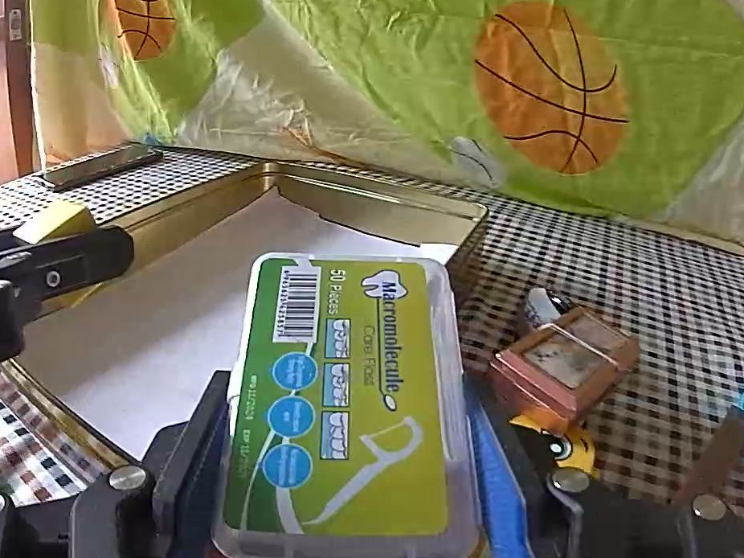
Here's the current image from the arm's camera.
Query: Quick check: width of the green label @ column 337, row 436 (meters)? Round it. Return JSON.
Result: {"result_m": 0.04}
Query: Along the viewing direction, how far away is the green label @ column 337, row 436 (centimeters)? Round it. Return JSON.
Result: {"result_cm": 9}
